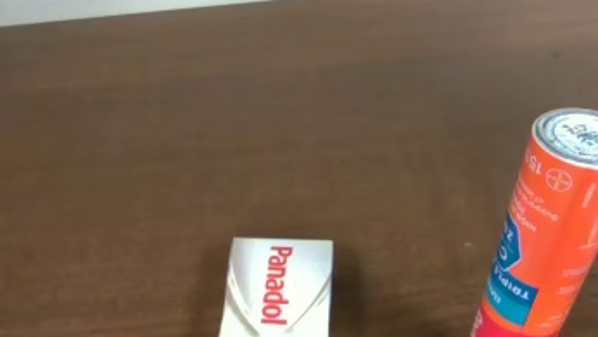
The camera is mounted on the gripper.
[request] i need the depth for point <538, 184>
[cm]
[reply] roughly 16.1 centimeters
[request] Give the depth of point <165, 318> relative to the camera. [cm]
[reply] roughly 27.8 centimeters
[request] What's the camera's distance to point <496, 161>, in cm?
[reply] roughly 36.8 centimeters
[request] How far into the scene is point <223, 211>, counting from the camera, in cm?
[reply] roughly 34.0 centimeters
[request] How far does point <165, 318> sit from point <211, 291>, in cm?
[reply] roughly 2.8 centimeters
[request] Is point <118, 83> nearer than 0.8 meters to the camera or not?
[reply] yes
